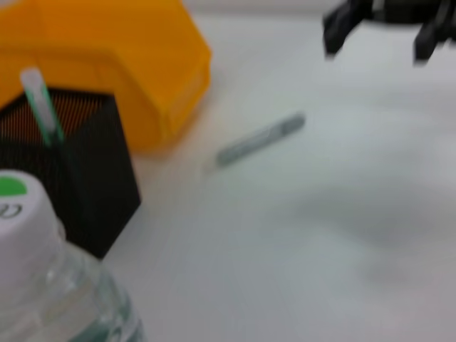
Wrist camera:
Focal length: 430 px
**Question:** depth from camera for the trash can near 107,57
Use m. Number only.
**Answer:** 0.36

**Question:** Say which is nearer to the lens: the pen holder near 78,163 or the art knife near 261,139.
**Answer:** pen holder

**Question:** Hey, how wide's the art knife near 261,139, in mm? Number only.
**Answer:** 17

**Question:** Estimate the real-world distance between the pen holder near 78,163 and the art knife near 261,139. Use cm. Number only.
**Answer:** 20

